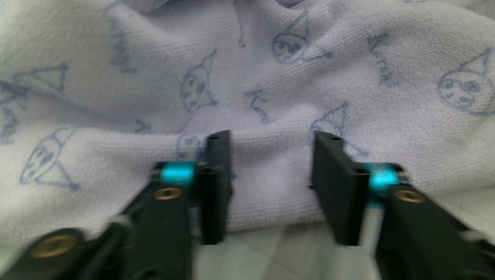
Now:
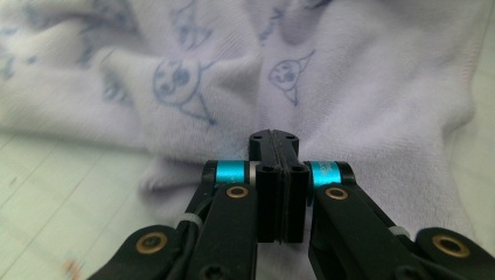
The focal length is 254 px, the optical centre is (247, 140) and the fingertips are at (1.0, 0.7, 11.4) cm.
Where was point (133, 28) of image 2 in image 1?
[66, 99]
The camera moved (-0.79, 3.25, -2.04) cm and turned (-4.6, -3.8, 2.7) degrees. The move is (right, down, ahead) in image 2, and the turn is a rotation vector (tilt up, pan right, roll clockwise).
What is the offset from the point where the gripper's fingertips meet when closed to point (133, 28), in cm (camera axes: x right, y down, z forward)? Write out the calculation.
In image 1: (66, 99)
Lens distortion: small
With the camera's turn undone = (66, 99) rotated by (4.6, 3.8, -2.7) degrees = (86, 88)
Disparity in y = 88 − 28 = 60 px
Pixels from centre = 88 − 140 = -52 px
Depth = (focal length × move down − pixels from centre × move ahead) ÷ disparity = (254 × 3.25 − (-52) × (-2.04)) ÷ 60 = (825.5 − 106.08) ÷ 60 = 719.42 ÷ 60 = 12.0 cm
Right of the camera = (x − centre x) × depth ÷ focal length = (133 − 247) × 12.0 ÷ 254 = -5.4 cm
Down from the camera = (y − centre y) × depth ÷ focal length = (28 − 140) × 12.0 ÷ 254 = -5.3 cm
Offset = (right, down, depth) − fingertips = (-5.4, -5.3, 12.0) − (1.0, 0.7, 11.4) = (-6.4, -6.0, 0.6) cm
Between the fingers? no
